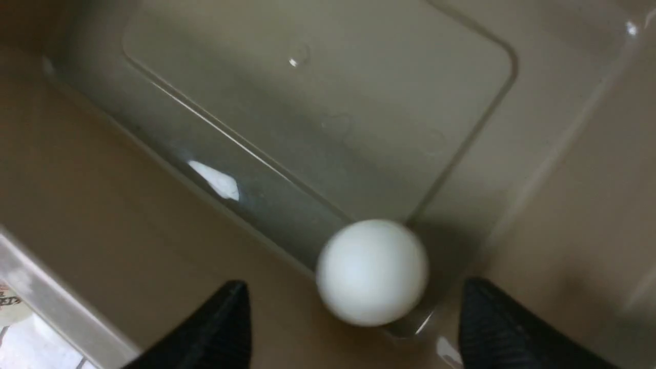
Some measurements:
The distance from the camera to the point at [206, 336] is 8.7 cm.
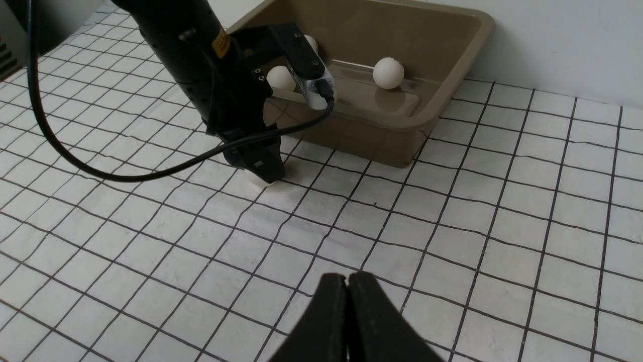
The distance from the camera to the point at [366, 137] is 49.2 cm.
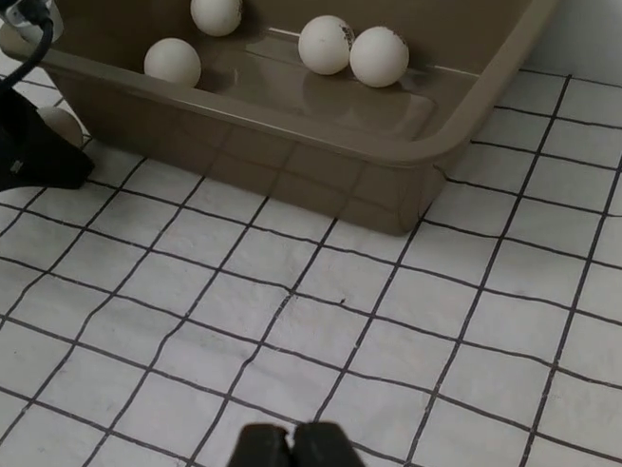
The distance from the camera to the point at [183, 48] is 60.8 cm.
